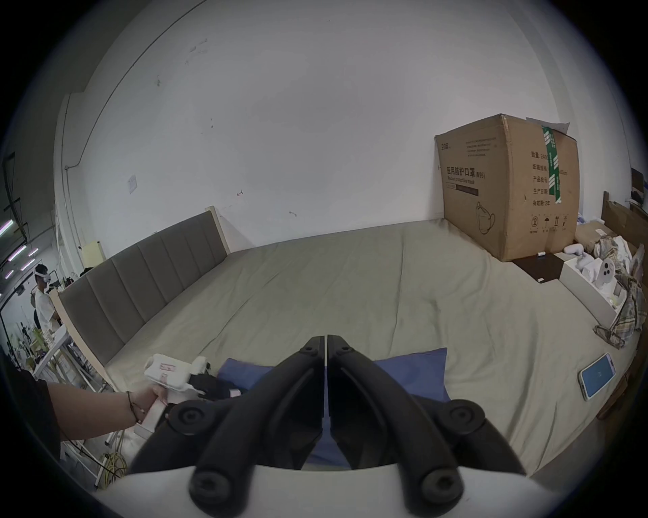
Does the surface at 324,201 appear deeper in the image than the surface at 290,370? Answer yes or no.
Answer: Yes
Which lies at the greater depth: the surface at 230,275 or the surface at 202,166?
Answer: The surface at 202,166
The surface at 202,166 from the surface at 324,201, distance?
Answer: 0.941 meters
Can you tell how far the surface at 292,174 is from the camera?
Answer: 1.070 meters
